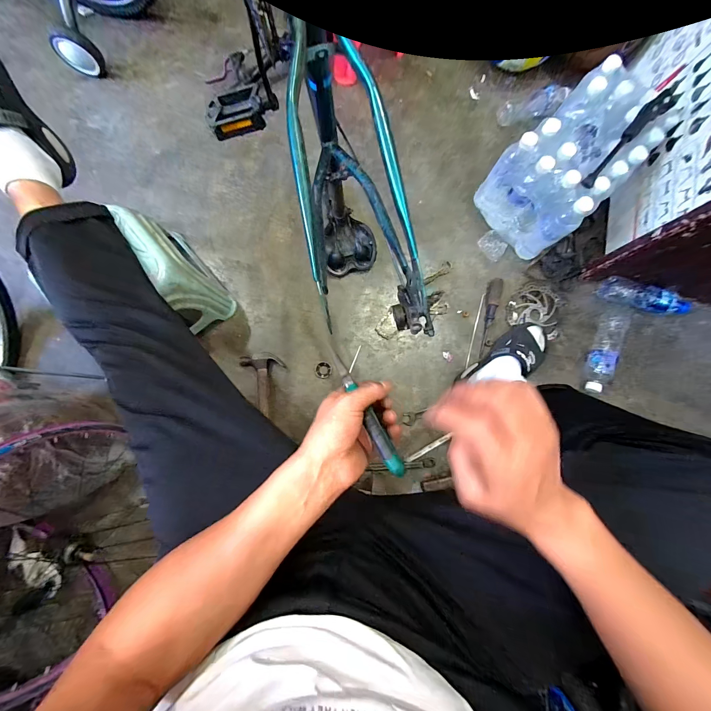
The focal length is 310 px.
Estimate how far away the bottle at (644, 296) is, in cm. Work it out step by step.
Edges: (598, 286), (691, 309)
True size ≈ 25.2 cm
Size in pixels = sqrt((691 - 598)^2 + (309 - 286)^2) = 96 px
Depth = focal length * true size / size in pixels = 310 * 25.2 / 96 = 81.4 cm
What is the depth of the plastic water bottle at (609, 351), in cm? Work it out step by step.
Edges: (619, 308), (590, 394)
True size ≈ 23.6 cm
Size in pixels = sqrt((619 - 590)^2 + (394 - 308)^2) = 91 px
Depth = focal length * true size / size in pixels = 310 * 23.6 / 91 = 80.4 cm
